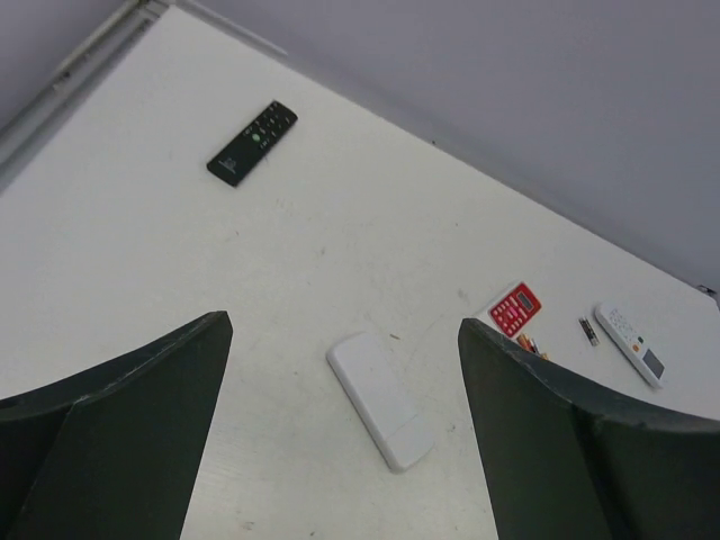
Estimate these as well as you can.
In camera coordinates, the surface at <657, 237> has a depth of 81.4 cm.
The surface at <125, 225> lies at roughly 41.4 cm from the camera.
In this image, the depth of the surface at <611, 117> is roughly 63.7 cm.
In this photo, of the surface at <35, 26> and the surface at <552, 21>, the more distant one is the surface at <552, 21>.
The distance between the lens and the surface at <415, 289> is 53.6 cm.
